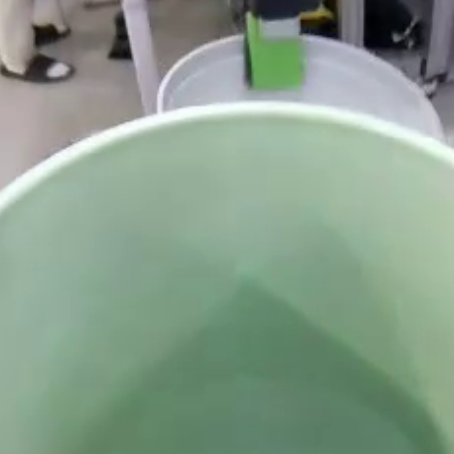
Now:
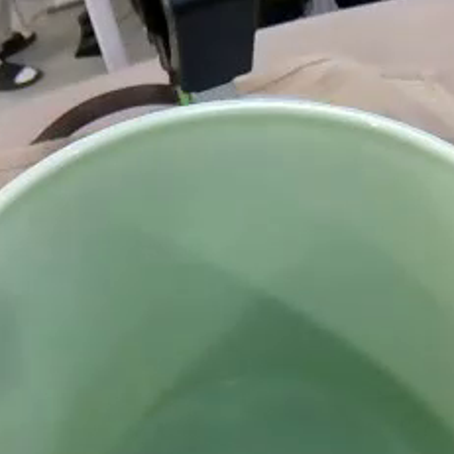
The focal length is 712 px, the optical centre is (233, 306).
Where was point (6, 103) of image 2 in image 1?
[37, 95]
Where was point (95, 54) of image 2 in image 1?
[127, 58]
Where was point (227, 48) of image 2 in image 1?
moved
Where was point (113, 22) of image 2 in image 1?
[148, 39]
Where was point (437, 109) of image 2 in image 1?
hidden
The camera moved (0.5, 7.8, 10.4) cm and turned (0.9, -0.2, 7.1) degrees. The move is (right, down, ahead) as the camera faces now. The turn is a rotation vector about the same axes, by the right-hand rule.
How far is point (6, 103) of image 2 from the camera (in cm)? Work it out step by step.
Same point in image 1: (37, 95)
Lens distortion: too large to triangulate
Depth ≈ 223.9 cm
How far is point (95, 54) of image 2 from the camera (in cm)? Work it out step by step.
Same point in image 1: (127, 58)
Lens distortion: too large to triangulate
Depth ≈ 230.9 cm
